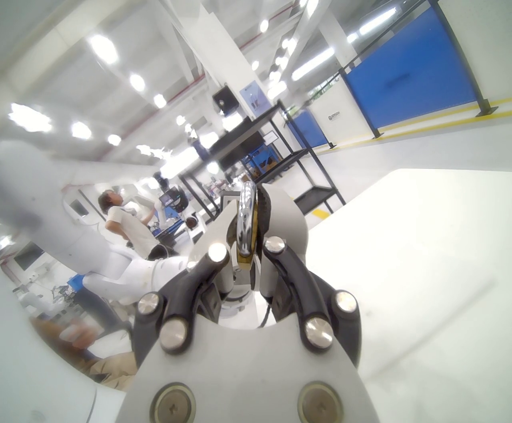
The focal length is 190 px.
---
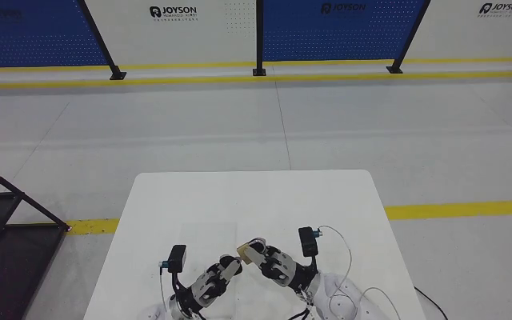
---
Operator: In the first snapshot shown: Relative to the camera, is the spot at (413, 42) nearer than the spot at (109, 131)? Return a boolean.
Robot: True
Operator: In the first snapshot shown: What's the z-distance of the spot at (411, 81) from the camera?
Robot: About 1.93 m.
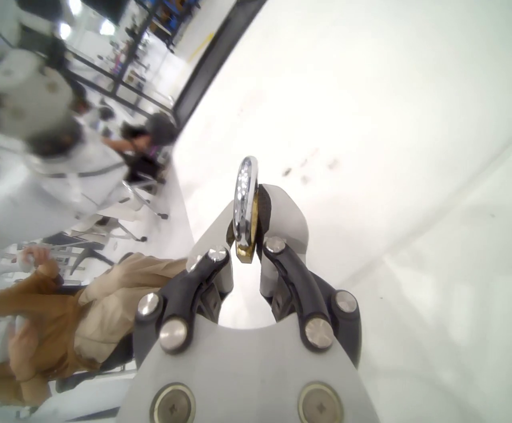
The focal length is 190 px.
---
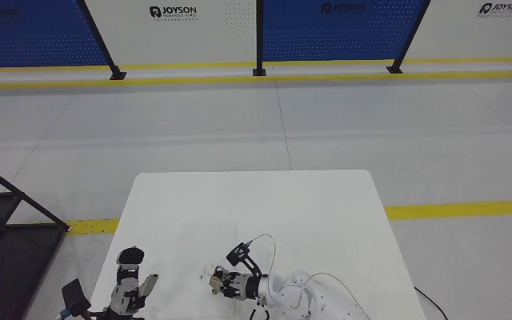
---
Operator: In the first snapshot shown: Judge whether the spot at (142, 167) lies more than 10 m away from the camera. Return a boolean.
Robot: False
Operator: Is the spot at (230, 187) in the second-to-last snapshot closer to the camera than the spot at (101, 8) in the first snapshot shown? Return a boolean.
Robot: True
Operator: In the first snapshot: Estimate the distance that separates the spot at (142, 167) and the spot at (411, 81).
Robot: About 6.13 m.
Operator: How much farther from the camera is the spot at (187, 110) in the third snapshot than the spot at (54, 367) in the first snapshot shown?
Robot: 0.86 m.
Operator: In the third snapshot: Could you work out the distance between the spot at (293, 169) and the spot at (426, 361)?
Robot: About 0.16 m.
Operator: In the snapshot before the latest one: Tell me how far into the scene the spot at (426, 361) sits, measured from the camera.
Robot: About 0.09 m.
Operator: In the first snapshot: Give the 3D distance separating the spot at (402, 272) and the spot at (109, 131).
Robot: About 5.13 m.
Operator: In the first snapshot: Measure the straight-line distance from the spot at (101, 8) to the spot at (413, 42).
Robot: About 3.21 m.
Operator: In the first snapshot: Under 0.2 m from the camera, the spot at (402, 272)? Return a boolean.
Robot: False
